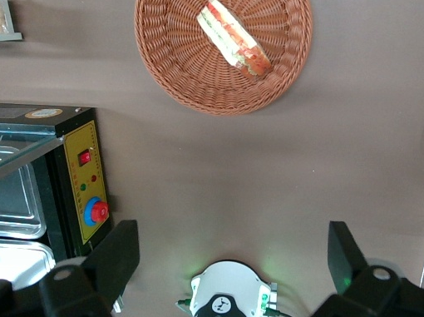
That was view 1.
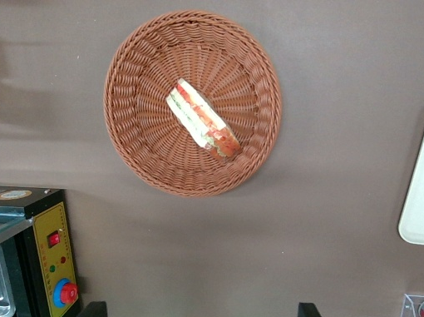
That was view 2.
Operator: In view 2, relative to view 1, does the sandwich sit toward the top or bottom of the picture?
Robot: bottom
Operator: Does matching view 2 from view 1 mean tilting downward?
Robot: no
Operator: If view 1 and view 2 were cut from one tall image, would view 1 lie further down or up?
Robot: down
